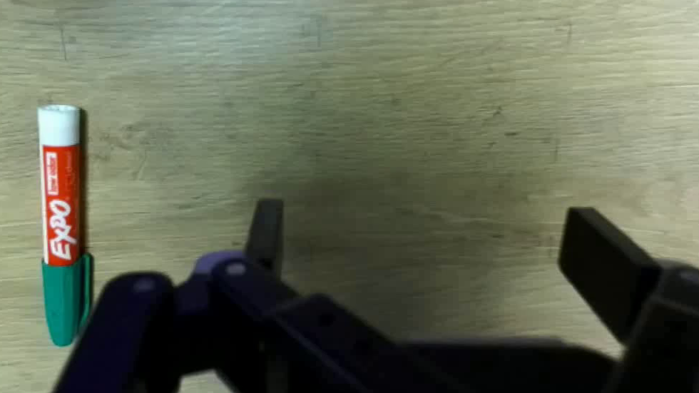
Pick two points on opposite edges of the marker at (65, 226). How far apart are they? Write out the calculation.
Actual size ≈ 13.4 cm
Opposite edges: (62, 104), (68, 345)
Size in the image = √((68 − 62)² + (345 − 104)²) = 241 px
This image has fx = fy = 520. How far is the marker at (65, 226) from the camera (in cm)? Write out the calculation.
Distance from the camera = focal length × actual size ÷ size in the image = 520 × 13.4 ÷ 241 = 28.9 cm
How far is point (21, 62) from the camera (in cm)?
25.7
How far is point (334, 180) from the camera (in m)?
0.288
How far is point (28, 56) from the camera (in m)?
0.257
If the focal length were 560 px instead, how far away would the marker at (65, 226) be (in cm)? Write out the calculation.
Distance from the camera = focal length × actual size ÷ size in the image = 560 × 13.4 ÷ 241 = 31.1 cm
